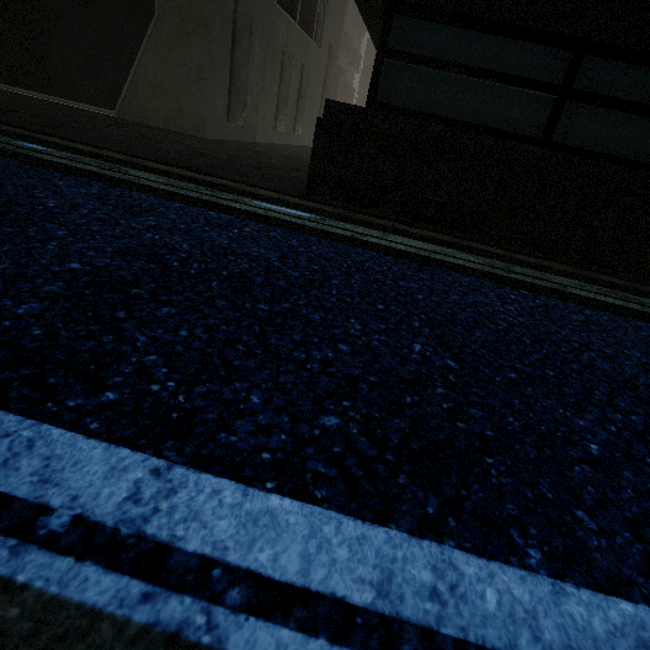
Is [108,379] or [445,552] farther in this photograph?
[108,379]

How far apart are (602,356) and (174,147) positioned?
21.0ft

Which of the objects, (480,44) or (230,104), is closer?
(480,44)

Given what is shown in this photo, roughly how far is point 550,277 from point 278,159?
6.25 metres

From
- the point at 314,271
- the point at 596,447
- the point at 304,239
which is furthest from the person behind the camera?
the point at 304,239

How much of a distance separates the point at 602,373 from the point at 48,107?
9.94 metres

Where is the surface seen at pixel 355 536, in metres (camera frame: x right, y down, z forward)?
(0.07, 0.45, 0.83)

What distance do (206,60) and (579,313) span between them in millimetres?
9006

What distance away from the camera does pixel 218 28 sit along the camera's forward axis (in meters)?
8.55

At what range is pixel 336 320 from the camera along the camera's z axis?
1.80m

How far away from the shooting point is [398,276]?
262cm

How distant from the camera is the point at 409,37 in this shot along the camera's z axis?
4.24 meters

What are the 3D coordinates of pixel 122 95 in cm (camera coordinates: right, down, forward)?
(-448, -508, 916)

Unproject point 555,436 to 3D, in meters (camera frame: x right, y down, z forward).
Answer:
(0.79, 0.38, 1.29)

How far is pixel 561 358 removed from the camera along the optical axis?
1899 mm

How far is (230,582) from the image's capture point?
70 cm

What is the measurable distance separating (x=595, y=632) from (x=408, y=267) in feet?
7.77

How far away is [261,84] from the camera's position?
11.2 meters

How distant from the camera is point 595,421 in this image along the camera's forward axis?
1425 millimetres

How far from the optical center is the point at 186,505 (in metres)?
0.83

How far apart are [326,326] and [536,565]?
1128mm

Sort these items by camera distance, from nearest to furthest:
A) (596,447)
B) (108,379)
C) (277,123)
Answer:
1. (108,379)
2. (596,447)
3. (277,123)

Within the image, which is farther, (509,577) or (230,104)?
(230,104)
